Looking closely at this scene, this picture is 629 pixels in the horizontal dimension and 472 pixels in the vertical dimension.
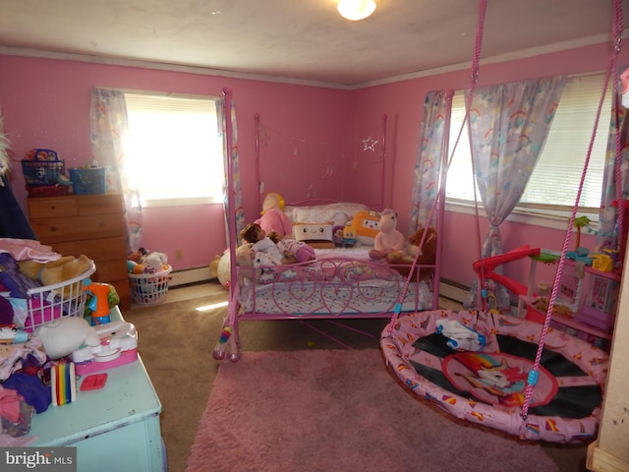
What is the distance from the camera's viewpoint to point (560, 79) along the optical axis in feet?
9.99

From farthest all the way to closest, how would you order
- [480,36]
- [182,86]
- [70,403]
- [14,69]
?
[182,86], [14,69], [480,36], [70,403]

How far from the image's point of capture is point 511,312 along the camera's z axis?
3.56 meters

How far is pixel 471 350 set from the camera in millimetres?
2189

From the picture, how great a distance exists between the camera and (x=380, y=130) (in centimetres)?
479

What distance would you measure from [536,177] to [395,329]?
2.20 m

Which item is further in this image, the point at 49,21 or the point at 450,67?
the point at 450,67

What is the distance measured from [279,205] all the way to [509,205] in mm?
2315

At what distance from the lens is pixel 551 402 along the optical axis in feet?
5.68

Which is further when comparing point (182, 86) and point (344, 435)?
point (182, 86)

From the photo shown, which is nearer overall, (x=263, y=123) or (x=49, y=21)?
(x=49, y=21)

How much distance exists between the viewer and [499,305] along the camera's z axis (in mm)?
3535

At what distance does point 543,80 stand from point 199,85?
323cm

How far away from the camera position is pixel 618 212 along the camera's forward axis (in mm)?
2668

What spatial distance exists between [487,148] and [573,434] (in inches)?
112

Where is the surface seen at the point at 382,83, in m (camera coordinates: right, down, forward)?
(0.81, -1.81, 4.68)

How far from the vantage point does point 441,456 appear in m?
2.02

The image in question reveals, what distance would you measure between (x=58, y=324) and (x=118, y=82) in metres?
3.30

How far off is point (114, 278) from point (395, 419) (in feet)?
9.08

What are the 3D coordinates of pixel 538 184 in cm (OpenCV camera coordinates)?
(192, -44, 339)

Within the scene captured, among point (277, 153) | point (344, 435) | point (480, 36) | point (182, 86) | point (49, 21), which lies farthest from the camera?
point (277, 153)

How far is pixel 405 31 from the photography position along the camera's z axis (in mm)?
2768

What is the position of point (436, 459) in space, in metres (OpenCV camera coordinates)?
(0.62, 1.13, 2.00)
